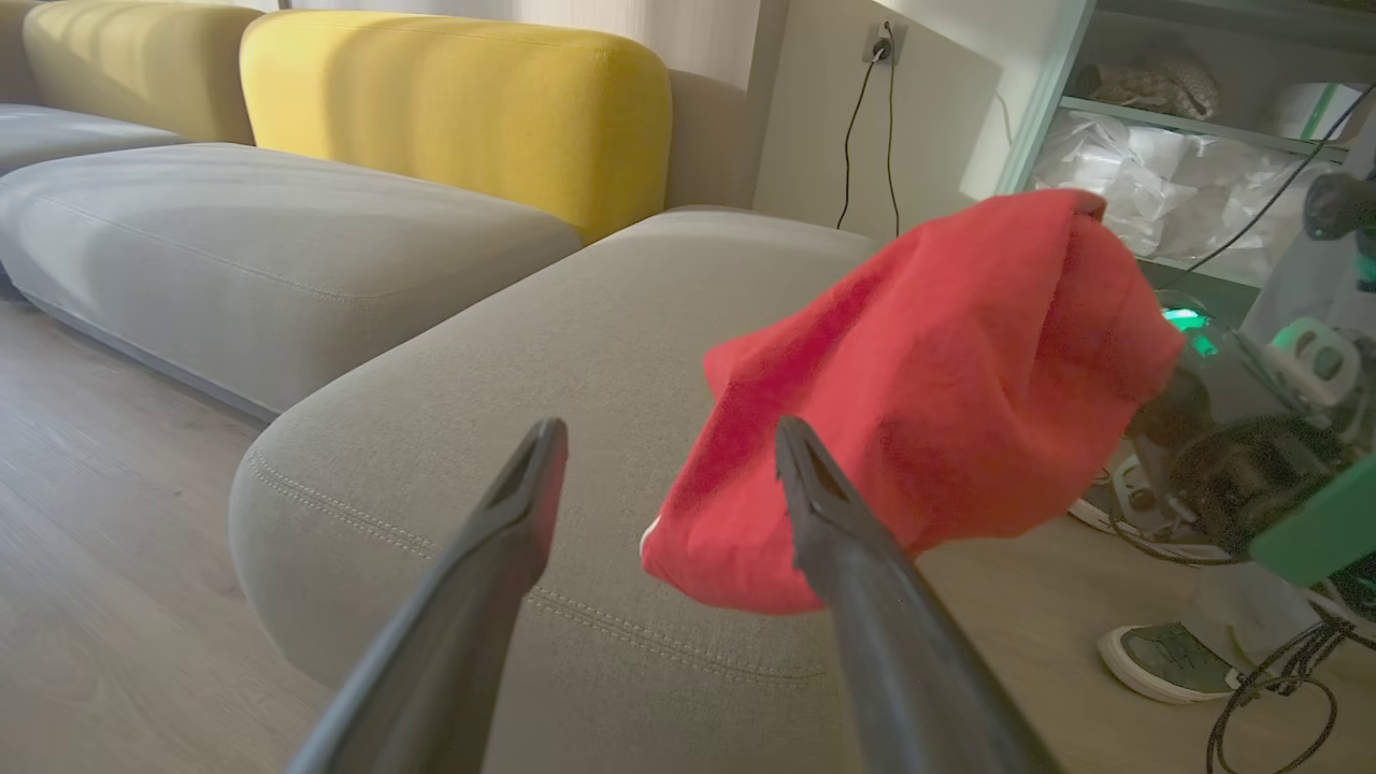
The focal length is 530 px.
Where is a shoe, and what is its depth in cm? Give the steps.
Position in the image: (1166, 659)
Edge pixels: (1108, 669), (1220, 658)
Apparent size = sqrt((1220 - 1108)**2 + (669 - 658)**2) = 113 px
Actual size ~ 14.9 cm
Distance from the camera = focal length * actual size / apparent size = 530 * 14.9 / 113 = 69.9 cm
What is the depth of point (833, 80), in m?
1.264
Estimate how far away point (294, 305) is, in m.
0.692
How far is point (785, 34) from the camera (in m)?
1.250
